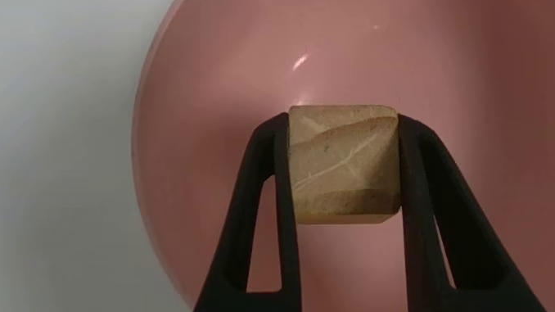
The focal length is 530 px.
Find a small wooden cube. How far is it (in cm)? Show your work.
Position in the image: (343, 137)
Opposite edges: (343, 106), (344, 222)
Size in pixels = √((344 − 343)² + (222 − 106)²) = 116 px
True size ≈ 2.6 cm
Depth = focal length × true size ÷ size in pixels = 530 × 2.6 ÷ 116 = 11.9 cm
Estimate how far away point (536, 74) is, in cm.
17.9
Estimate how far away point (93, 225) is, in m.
0.252
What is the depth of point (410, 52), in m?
0.214
